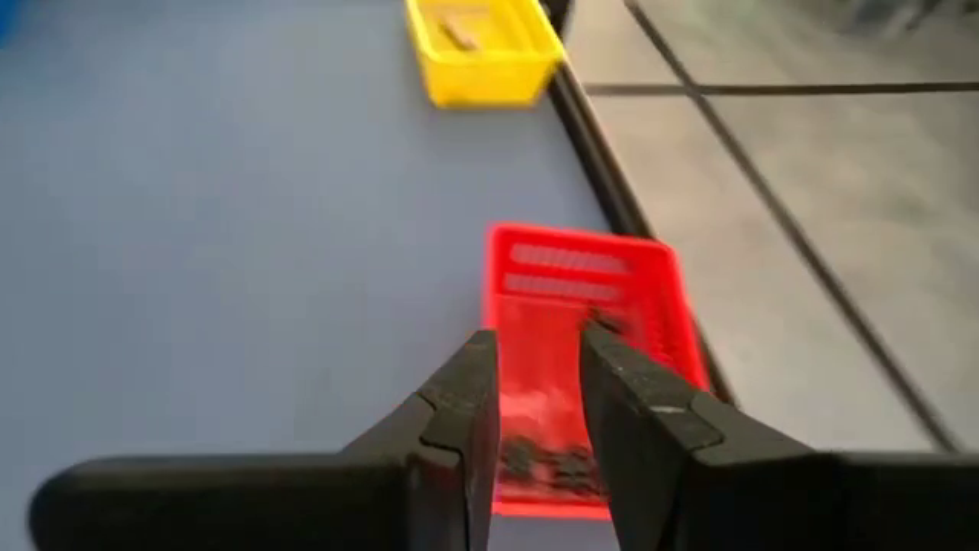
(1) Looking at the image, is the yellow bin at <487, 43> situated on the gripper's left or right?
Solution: left
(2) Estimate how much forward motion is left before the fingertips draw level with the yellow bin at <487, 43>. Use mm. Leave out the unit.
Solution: 429
